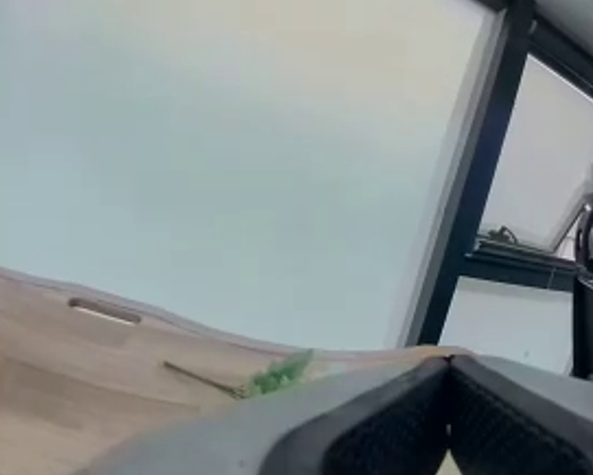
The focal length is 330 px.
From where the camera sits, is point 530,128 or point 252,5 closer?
point 252,5

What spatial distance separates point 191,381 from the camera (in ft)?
1.442

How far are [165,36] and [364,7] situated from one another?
526 mm

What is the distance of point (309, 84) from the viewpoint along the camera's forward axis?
84.3 cm

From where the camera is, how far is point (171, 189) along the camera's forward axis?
0.884 meters

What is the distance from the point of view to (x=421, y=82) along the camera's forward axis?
85.2 centimetres

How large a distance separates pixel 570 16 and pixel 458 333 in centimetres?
116.3

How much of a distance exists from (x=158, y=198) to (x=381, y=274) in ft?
2.085

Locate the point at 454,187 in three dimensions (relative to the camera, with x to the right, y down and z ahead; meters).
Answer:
(0.444, -0.145, 0.874)

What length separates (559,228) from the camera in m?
1.138

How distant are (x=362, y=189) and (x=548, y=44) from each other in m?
0.793

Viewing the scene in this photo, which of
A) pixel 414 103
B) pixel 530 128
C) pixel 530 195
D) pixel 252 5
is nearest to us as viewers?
pixel 252 5

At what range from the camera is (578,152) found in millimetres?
1017

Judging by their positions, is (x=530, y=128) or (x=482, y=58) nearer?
(x=482, y=58)

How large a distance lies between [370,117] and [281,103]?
24.2cm

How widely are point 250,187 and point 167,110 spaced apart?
281 millimetres

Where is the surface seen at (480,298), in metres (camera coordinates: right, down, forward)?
(0.595, 0.225, 0.992)

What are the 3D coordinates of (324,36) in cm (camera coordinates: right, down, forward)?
(4.0, -53.0, 81.3)

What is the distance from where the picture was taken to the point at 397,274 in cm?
98.2

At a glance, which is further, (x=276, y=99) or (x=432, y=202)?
(x=432, y=202)

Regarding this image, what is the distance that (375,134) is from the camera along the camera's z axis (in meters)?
0.882

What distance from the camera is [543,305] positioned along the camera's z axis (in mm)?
1030

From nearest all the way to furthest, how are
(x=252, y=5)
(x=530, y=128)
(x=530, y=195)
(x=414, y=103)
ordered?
(x=252, y=5), (x=414, y=103), (x=530, y=128), (x=530, y=195)
